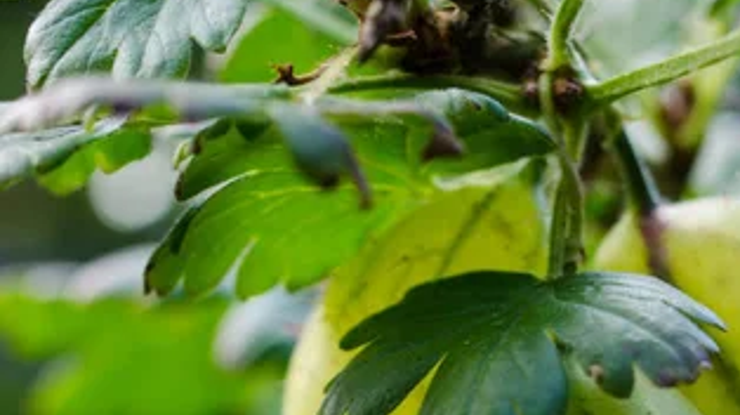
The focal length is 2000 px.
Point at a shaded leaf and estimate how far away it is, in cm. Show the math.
Position in the image: (510, 357)
Opposite edges: (326, 399), (712, 314)
Size in pixels = √((712 − 326)² + (399 − 314)²) = 395 px
Physical size ≈ 2.2 cm
Depth = focal length × physical size ÷ size in pixels = 2000 × 2.2 ÷ 395 = 11.1 cm
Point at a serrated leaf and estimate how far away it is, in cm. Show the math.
Position in the image: (309, 215)
Opposite edges: (149, 267), (526, 121)
Size in pixels = √((526 − 149)² + (267 − 121)²) = 404 px
Physical size ≈ 2.5 cm
Depth = focal length × physical size ÷ size in pixels = 2000 × 2.5 ÷ 404 = 12.4 cm
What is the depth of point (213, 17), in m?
0.123
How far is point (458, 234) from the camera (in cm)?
13.1
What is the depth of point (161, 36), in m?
0.125
